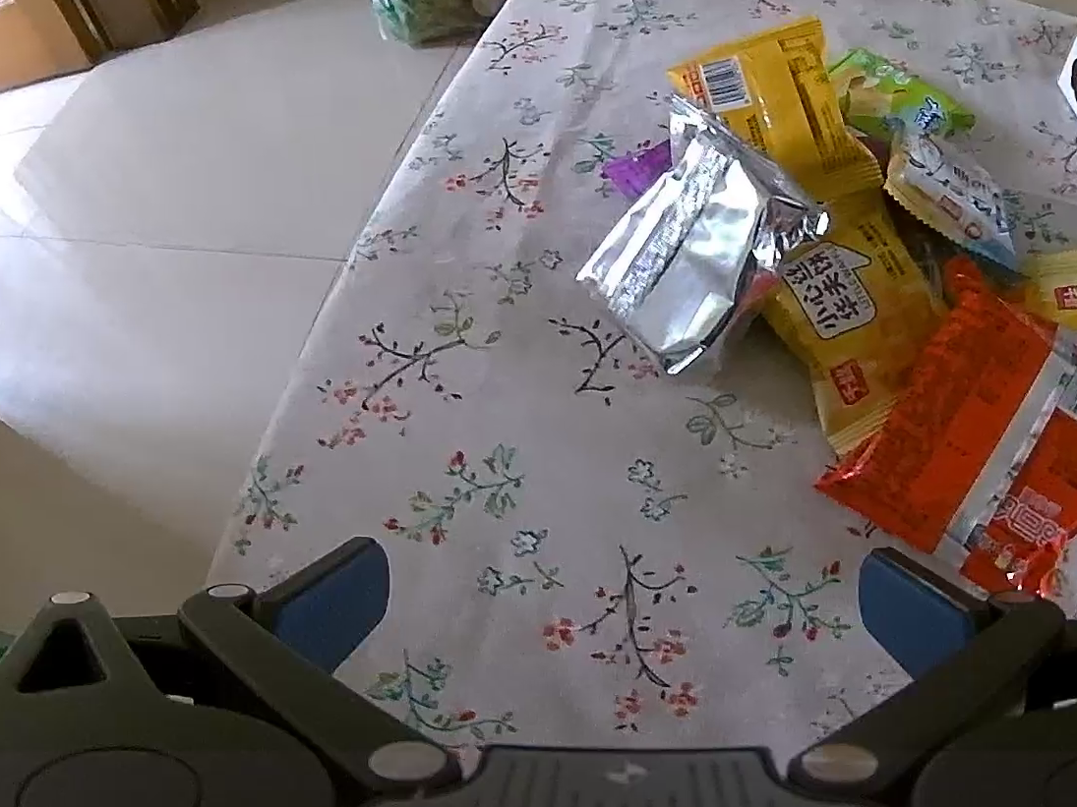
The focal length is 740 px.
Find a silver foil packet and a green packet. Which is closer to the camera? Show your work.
Silver foil packet: at (696, 253), depth ≈ 24.3 cm
Green packet: at (882, 97), depth ≈ 32.4 cm
Depths: 24.3 < 32.4
Answer: silver foil packet
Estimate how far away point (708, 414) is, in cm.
26.1
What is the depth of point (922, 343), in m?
0.248
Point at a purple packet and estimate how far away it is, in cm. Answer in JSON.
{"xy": [620, 173], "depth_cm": 30.7}
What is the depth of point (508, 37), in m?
0.388
